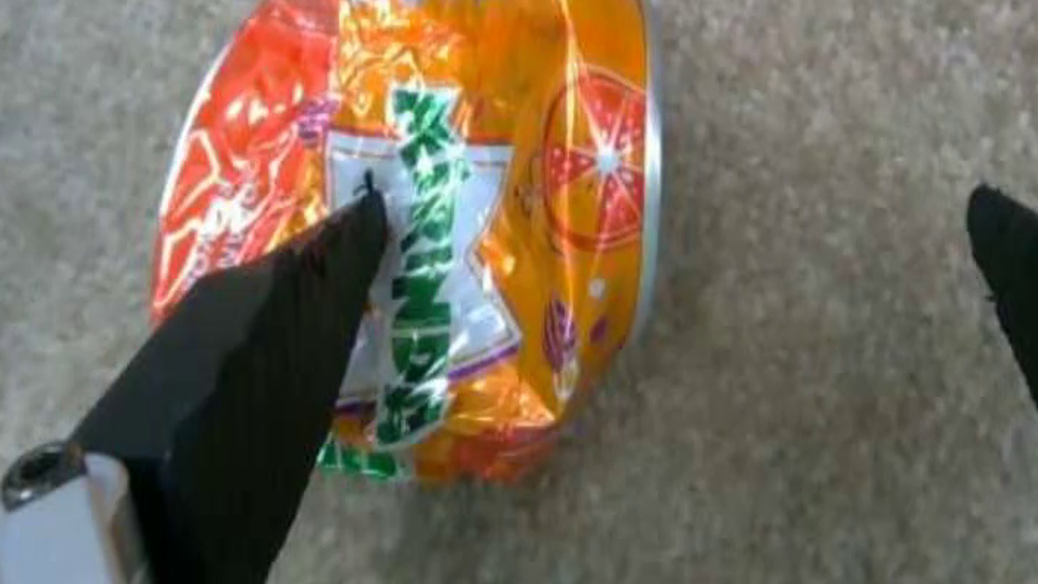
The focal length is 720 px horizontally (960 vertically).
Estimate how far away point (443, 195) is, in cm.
11.2
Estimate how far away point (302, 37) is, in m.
0.128
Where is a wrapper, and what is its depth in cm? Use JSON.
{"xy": [491, 130], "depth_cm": 11.2}
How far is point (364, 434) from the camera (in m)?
0.113
